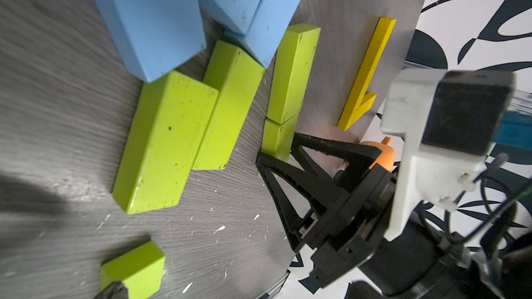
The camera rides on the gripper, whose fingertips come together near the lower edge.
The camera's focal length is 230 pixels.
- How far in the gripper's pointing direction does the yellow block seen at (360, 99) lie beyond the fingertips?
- About 11.8 inches.
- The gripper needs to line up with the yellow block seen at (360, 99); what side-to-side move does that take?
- Right by 7.7 inches.
